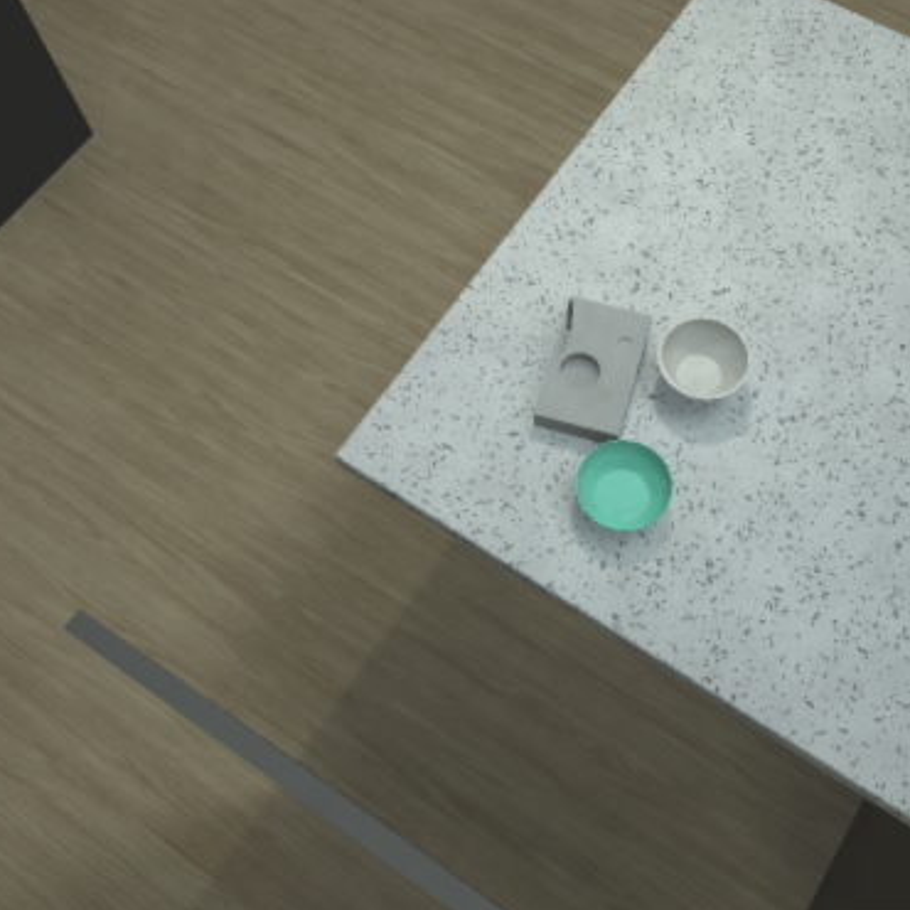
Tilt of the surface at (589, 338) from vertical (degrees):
90
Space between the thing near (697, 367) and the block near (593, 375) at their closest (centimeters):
2.0
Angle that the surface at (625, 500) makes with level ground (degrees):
0
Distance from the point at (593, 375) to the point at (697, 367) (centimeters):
11.6
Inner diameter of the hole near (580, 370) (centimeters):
4.5
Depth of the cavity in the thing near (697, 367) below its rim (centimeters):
4.2
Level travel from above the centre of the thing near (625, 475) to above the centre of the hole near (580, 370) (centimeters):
14.1
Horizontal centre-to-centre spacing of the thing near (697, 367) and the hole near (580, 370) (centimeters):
13.3
